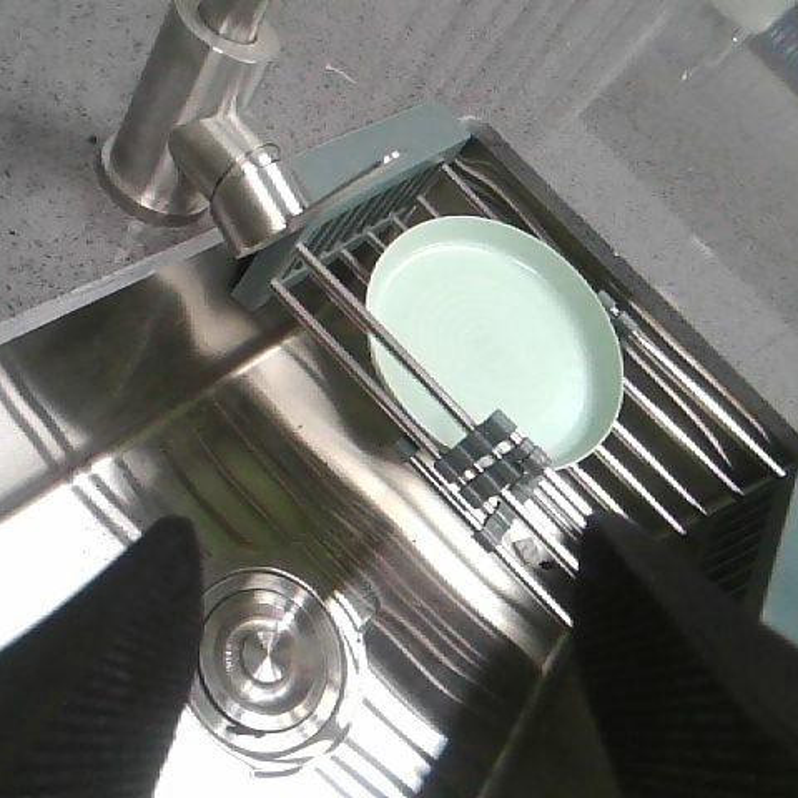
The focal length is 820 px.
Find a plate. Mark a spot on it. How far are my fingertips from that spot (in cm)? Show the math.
Where the fingertips would meet: at (398, 567), depth ≈ 12.0 cm
Plate: at (496, 348), depth ≈ 54.7 cm
Forward = object depth - fingertip depth = 54.7 - 12.0 = 42.7 cm
Right of the fingertips ≈ 6.7 cm
Down from the fingertips ≈ -4.0 cm
Straight-line distance = √(forward² + right² + down²) = √(42.7² + 6.7² + (-4.0)²) = 43.4 cm
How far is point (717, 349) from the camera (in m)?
0.603
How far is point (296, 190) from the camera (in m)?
0.343
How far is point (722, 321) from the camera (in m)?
0.630
